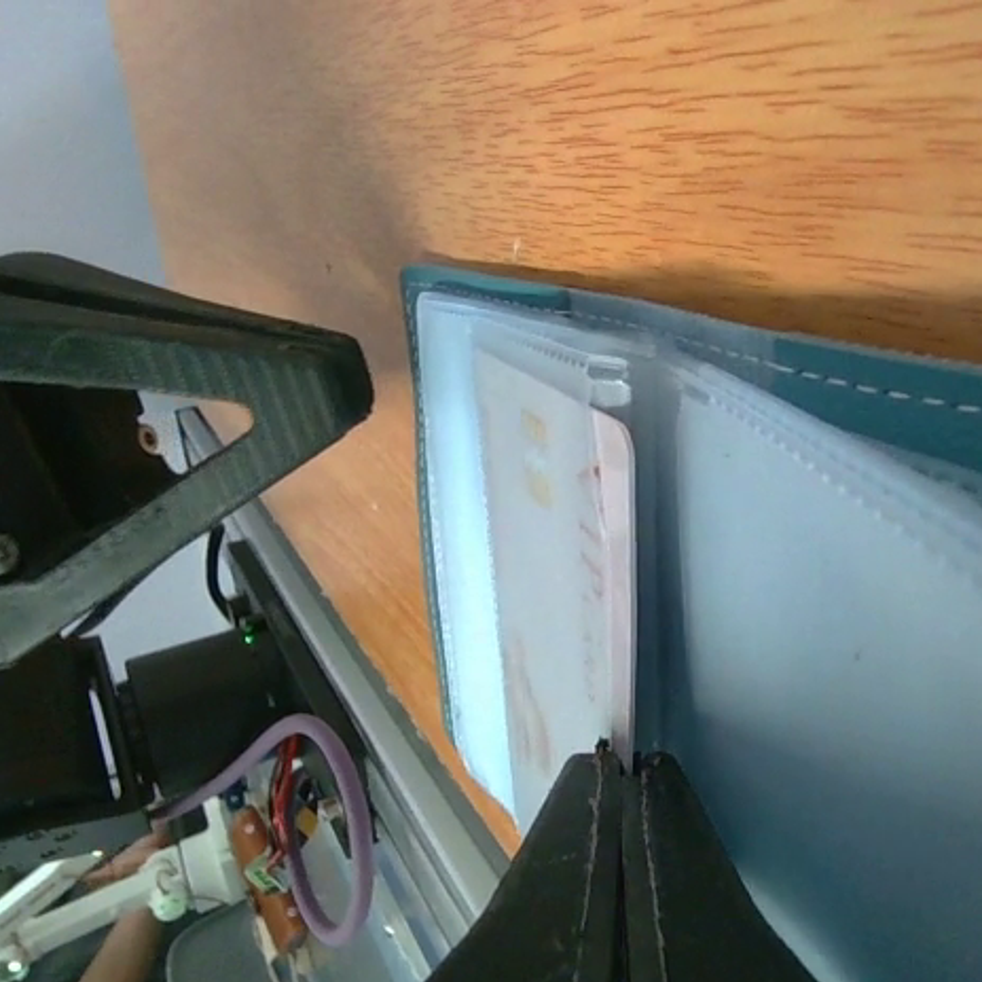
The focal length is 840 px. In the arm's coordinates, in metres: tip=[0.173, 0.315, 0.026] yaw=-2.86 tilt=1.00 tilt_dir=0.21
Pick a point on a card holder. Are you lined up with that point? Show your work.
Card holder: pixel (964, 756)
Spot straight below the gripper: (633, 791)
Gap right in the picture ≈ 0.033 m
Gap up in the picture ≈ 0.025 m
Picture right, in the arm's axes = (cos(yaw), sin(yaw)) = (cos(-2.86), sin(-2.86)) = (-0.961, -0.278)
Picture up, in the arm's axes = (-sin(yaw), cos(yaw)) = (0.278, -0.961)
Move = gap right × picture right + gap up × picture up = 0.033 × (-0.961, -0.278) + 0.025 × (0.278, -0.961) = (-0.025, -0.033) m
New position = tip + move = (0.173, 0.315) + (-0.025, -0.033) = (0.148, 0.282) m
Length of the move = √((-0.025)² + (-0.033)²) = 0.041 m
Lined up (within 0.02 m)? 0.041 ≥ 0.02, so no
